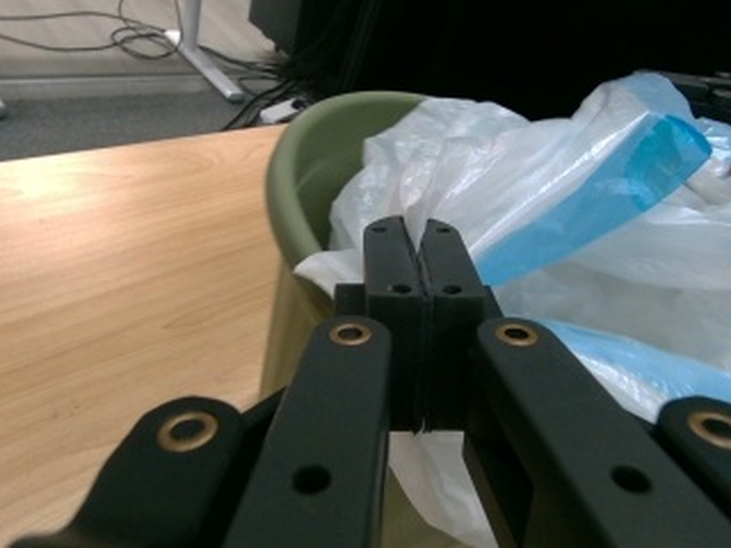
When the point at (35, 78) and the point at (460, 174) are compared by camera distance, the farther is the point at (35, 78).
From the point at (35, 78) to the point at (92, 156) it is 143.0 centimetres.
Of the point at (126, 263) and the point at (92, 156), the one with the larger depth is the point at (92, 156).
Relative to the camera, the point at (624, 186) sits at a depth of 13.8 centimetres.
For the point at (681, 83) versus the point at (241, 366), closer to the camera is the point at (681, 83).
